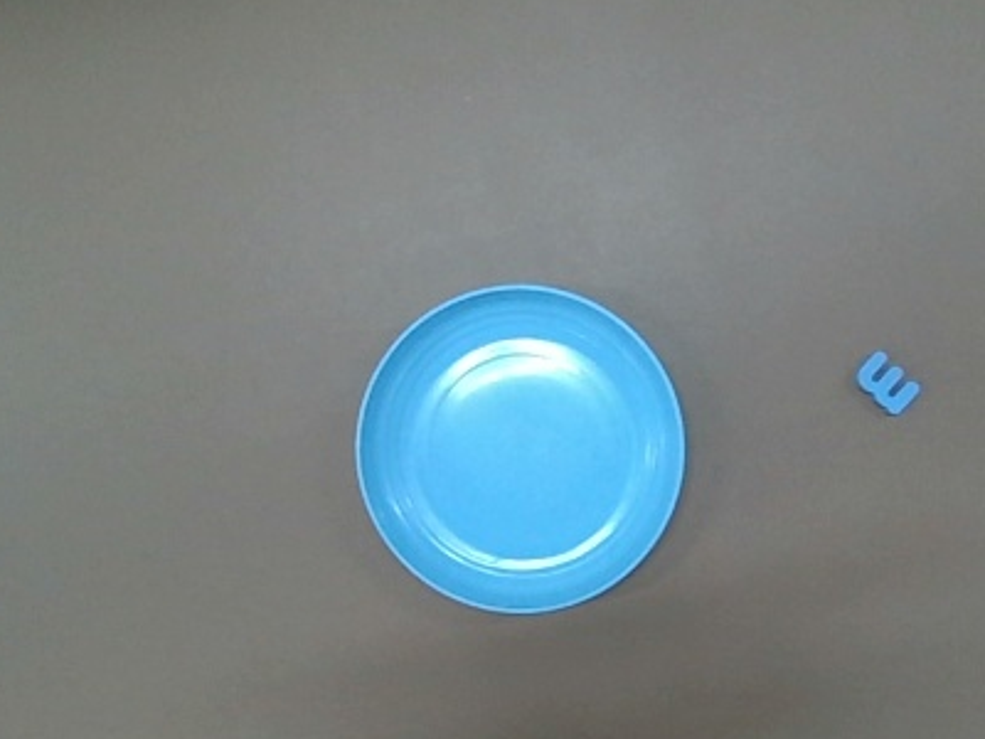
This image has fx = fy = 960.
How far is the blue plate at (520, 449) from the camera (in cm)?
58.3
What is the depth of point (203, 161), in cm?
58.9
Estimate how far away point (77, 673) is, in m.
0.615
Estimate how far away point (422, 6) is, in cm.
58.0
